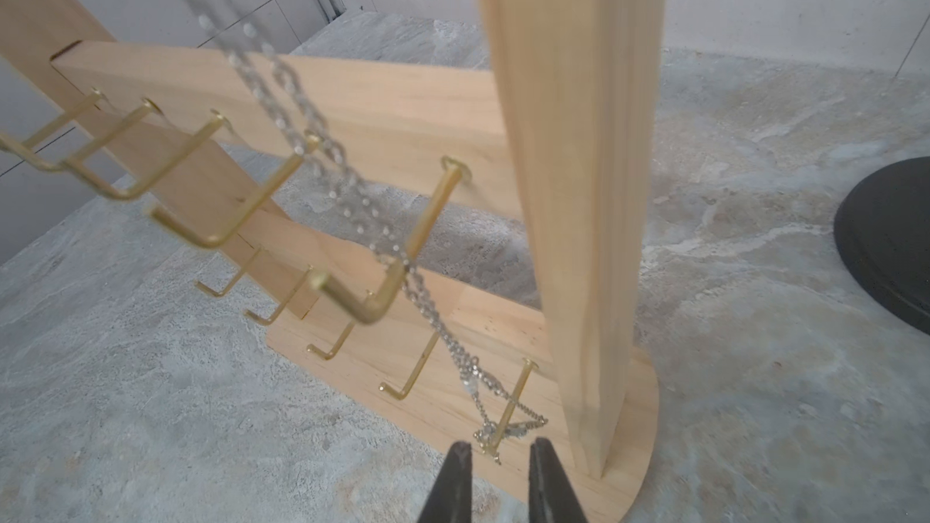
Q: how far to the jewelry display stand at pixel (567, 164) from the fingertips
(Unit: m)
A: Roughly 0.075 metres.
